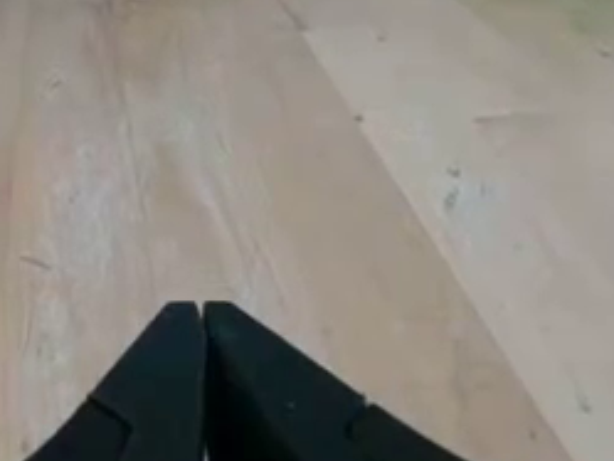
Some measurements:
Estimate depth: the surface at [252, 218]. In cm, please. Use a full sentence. Measured from the camera, the surface at [252, 218] is 28.4 cm away.
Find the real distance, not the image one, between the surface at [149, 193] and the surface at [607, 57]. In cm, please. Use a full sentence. The surface at [149, 193] and the surface at [607, 57] sit about 23.7 cm from each other.
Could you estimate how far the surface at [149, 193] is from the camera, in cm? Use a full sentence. The distance from the camera to the surface at [149, 193] is 29.0 cm.
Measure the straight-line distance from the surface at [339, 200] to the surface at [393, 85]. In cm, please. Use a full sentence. The estimated distance from the surface at [393, 85] to the surface at [339, 200] is 9.8 cm.
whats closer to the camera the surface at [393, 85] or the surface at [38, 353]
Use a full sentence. Looking at the surface at [393, 85] and the surface at [38, 353], the camera sits closer to the surface at [38, 353].
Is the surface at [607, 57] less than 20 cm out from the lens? Nope
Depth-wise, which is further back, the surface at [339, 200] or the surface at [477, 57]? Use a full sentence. Checking the surface at [339, 200] against the surface at [477, 57], the farther from the camera turns out to be the surface at [477, 57].
